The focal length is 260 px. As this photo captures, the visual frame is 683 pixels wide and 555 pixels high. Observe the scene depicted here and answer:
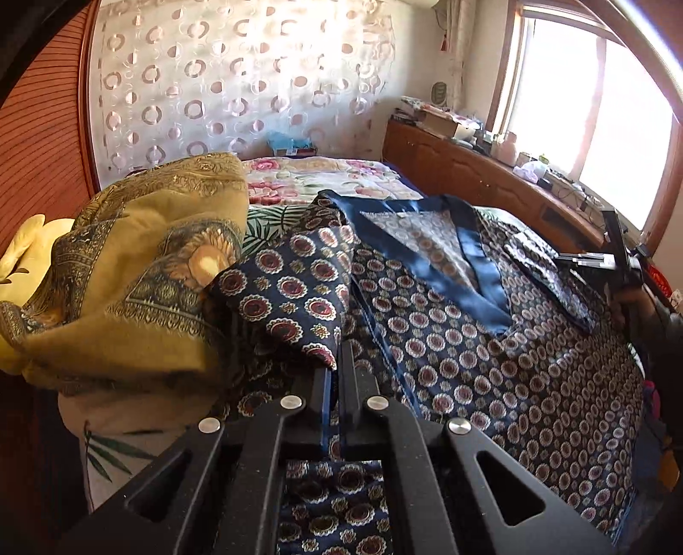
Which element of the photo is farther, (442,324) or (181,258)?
(442,324)

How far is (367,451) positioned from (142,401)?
0.424ft

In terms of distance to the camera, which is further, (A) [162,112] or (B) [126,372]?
(A) [162,112]

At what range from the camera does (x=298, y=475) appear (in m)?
0.107

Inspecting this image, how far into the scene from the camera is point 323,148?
1.918 m

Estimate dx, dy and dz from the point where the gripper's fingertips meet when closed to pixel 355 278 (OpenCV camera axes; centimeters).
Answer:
(1.8, -4.2, 9.9)

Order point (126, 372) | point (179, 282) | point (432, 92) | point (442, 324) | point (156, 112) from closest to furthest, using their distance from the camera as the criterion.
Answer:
point (126, 372), point (179, 282), point (442, 324), point (156, 112), point (432, 92)

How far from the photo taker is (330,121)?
1.780 metres

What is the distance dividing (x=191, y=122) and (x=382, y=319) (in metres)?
1.949

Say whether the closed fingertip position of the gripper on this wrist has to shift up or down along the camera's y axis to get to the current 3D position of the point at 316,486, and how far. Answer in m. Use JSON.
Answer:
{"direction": "down", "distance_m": 0.064}

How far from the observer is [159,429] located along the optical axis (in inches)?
4.35

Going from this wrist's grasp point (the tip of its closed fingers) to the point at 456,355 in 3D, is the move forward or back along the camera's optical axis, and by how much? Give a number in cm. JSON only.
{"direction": "forward", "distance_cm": 5.2}

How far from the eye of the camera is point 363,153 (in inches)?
81.34

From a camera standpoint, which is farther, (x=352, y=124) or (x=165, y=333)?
(x=352, y=124)

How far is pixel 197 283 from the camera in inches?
4.88

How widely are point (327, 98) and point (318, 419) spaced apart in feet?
7.071

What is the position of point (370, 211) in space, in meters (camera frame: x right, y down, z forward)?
(0.046, -0.098, 0.332)

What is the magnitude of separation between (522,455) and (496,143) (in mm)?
1983

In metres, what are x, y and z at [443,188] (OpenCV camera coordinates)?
(0.753, -0.688, 1.639)

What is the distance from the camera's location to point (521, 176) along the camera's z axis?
3.753 feet

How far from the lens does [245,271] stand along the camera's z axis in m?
0.126

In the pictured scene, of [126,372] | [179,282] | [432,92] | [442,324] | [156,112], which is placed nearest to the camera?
[126,372]

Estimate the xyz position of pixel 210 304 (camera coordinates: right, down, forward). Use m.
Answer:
(-0.063, 0.009, 0.123)

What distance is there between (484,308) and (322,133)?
6.668 ft

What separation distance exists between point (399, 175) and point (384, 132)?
2.938 feet

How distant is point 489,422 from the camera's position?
139 mm

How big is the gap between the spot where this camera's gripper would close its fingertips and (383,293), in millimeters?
104
